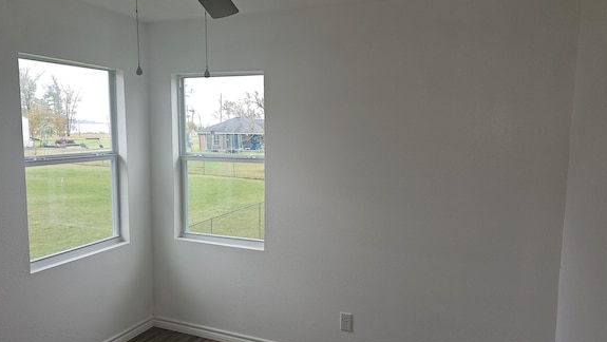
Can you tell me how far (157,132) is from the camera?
3.41 m

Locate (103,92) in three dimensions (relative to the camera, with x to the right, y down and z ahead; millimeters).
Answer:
(-1482, -584, 3125)

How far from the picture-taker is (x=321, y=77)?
288 cm

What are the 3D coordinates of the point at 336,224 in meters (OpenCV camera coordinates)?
(0.23, 0.37, 2.92)

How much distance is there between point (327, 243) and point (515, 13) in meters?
1.82

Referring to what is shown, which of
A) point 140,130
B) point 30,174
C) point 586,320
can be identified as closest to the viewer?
point 586,320

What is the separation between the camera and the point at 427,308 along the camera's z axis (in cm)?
274

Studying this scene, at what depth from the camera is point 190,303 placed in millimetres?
3437

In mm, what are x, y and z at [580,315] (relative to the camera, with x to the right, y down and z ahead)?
(1282, 668, 1977)

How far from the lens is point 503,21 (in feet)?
8.02

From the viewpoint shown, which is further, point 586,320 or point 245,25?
point 245,25

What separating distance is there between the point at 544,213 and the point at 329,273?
1.39 meters

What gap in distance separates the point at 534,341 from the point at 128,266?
9.35 feet

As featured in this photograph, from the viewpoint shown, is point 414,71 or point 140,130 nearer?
point 414,71

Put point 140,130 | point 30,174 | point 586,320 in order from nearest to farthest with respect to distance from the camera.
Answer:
point 586,320 < point 30,174 < point 140,130

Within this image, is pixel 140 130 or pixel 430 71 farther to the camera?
pixel 140 130

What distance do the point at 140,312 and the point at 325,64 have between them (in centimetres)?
246

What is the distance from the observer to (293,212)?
120 inches

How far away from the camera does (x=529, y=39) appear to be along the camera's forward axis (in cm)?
239

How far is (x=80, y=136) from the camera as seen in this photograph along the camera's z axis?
2964mm

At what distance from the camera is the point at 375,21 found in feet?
8.94

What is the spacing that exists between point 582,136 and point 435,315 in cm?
136

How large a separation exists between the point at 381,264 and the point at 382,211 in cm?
36
